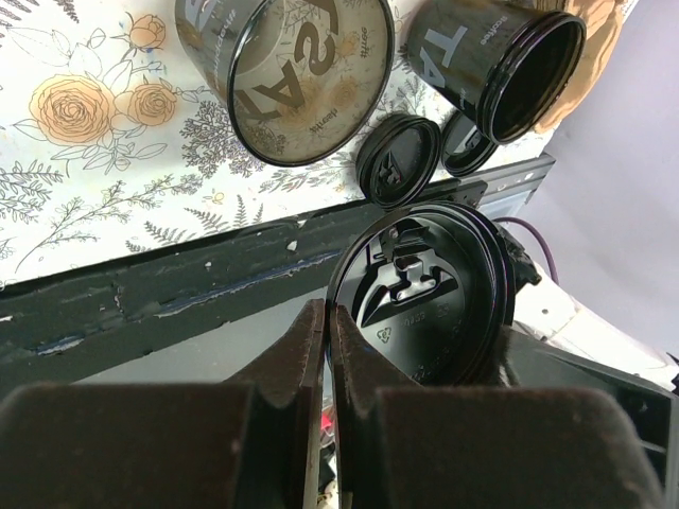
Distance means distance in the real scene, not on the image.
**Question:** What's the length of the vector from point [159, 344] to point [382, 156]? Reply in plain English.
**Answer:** Point [159, 344] and point [382, 156] sit about 0.273 metres from each other.

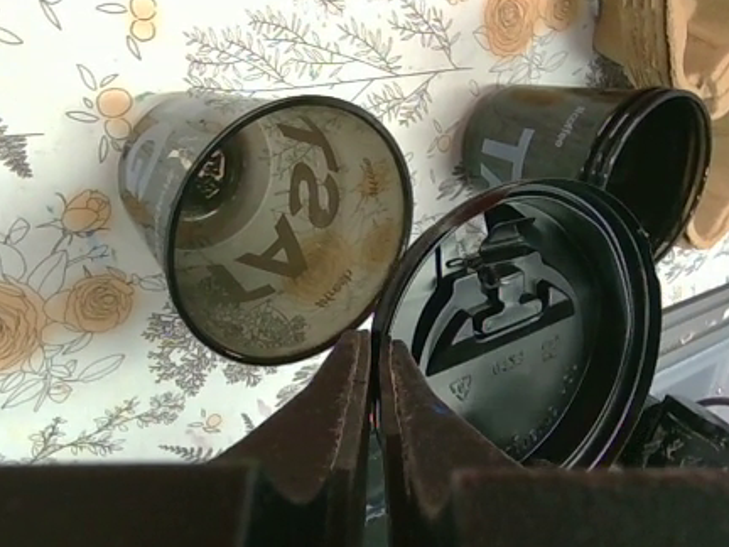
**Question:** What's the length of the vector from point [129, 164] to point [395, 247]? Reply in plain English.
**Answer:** Point [129, 164] and point [395, 247] sit about 0.099 metres from each other.

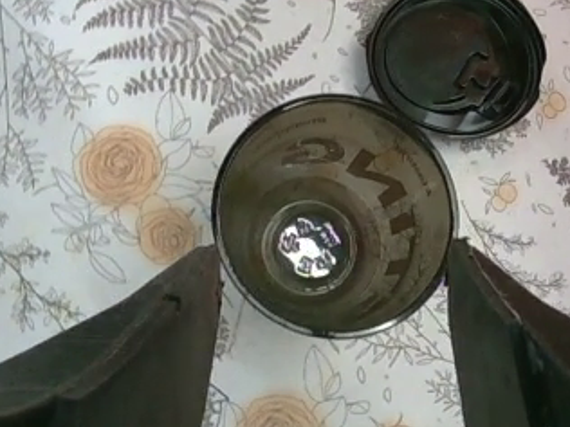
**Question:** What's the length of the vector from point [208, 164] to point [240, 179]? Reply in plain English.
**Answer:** Point [208, 164] and point [240, 179] sit about 0.085 metres from each other.

